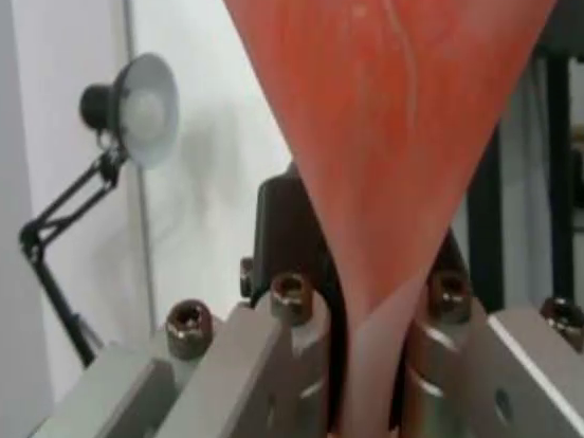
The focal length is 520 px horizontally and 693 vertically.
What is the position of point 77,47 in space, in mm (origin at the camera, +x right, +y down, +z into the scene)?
(-430, -260, 1019)

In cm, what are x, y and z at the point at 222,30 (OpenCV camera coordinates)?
(-11.3, -23.3, 83.4)

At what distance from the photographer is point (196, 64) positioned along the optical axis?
890 millimetres

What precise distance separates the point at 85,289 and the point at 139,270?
5.97 inches

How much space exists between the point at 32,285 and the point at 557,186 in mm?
1215

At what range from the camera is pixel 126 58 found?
987 mm

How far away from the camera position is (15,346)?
1.212 m

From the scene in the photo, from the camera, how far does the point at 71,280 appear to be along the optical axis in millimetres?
1110

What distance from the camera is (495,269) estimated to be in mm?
740

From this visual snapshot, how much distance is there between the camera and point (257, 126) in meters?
0.817

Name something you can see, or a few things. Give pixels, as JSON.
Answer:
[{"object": "cup", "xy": [398, 86]}]

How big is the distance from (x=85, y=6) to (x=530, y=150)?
35.16 inches

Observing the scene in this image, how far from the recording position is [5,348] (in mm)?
1196

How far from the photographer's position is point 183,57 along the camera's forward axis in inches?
35.68
